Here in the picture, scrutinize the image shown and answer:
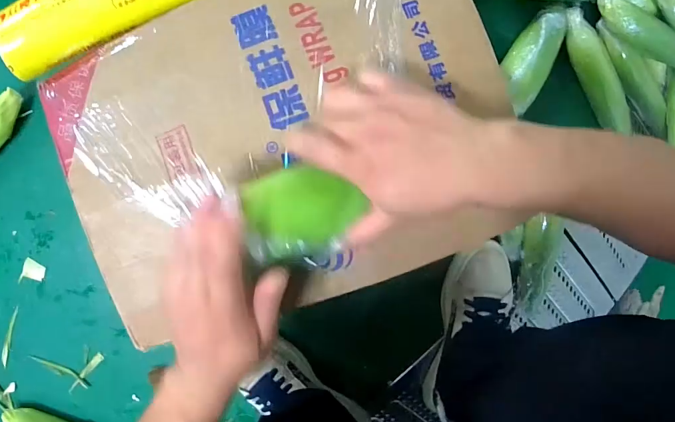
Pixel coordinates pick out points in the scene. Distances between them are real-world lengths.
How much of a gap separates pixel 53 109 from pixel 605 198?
19.19 inches

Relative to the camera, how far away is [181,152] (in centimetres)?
34.1

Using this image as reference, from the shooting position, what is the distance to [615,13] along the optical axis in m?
0.446

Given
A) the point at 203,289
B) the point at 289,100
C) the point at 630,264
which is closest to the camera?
the point at 203,289

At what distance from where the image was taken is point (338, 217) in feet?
1.005

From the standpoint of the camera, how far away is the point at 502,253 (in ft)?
1.826

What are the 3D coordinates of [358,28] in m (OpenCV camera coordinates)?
(0.023, -0.158, 0.335)

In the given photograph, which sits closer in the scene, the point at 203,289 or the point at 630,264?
the point at 203,289

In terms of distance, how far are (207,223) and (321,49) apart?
7.05 inches

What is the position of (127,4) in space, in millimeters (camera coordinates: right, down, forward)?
(-179, -184, 295)

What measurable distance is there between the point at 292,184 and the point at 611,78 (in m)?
0.540

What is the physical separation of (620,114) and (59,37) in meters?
0.751

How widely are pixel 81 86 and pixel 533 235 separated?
0.595m

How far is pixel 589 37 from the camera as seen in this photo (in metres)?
0.491

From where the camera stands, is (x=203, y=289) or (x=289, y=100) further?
(x=289, y=100)

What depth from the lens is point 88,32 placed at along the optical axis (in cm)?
29.9

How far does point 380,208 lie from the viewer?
11.52 inches

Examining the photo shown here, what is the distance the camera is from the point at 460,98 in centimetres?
34.8

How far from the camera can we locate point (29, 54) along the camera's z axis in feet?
0.927

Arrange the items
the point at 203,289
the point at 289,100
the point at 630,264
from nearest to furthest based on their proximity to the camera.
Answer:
the point at 203,289, the point at 289,100, the point at 630,264

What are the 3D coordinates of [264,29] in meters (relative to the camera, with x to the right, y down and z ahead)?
(-0.059, -0.157, 0.327)

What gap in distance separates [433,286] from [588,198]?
1.161 ft
